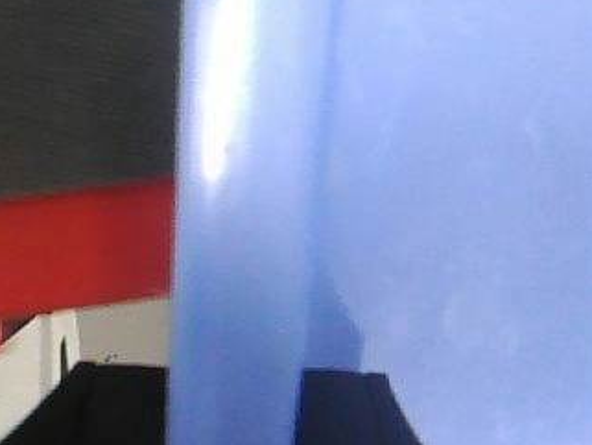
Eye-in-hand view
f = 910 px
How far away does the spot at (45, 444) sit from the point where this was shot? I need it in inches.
Close to 3.4 inches.
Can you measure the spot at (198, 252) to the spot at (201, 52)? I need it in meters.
Straight line: 0.019 meters.
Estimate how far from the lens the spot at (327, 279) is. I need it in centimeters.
13.5 centimeters from the camera.
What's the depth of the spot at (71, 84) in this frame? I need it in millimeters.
About 245 millimeters.
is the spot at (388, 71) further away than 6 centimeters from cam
Yes.
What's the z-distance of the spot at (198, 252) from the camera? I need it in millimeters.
It's roughly 86 millimeters from the lens.
